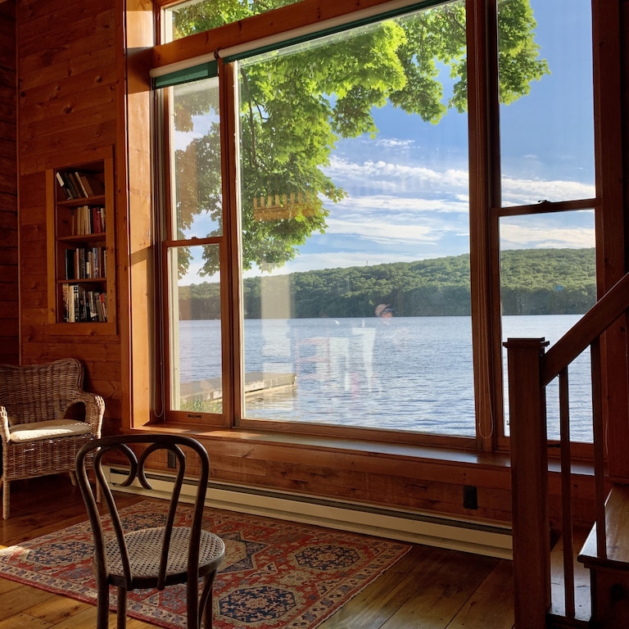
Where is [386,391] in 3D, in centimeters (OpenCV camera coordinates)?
(43, 46, 391)

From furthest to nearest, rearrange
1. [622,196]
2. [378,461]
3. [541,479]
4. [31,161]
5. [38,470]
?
[31,161] → [38,470] → [378,461] → [622,196] → [541,479]

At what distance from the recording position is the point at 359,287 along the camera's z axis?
4.03 metres

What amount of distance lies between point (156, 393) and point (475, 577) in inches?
105

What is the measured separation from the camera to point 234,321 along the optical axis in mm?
4461

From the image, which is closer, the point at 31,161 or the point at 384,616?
the point at 384,616

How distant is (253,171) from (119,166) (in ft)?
3.25

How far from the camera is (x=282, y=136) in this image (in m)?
4.30

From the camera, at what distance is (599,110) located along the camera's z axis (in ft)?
10.4

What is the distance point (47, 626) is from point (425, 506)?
6.23 feet

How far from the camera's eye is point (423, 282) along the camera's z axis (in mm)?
3801

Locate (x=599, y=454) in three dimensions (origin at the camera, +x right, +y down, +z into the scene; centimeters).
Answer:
(92, 45, 211)

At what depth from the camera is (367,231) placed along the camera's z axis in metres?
4.00

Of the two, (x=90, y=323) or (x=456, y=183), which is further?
(x=90, y=323)

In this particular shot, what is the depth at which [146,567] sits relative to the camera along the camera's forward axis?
78.2 inches

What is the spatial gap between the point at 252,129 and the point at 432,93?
1277mm

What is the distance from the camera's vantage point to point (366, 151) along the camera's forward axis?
3988mm

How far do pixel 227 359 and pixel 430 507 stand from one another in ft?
5.63

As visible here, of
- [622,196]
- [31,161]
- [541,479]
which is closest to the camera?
[541,479]

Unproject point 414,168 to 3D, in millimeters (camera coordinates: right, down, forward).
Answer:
(581, -854, 3826)

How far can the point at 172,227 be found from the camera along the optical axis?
4801 mm

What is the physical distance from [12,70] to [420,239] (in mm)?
3679
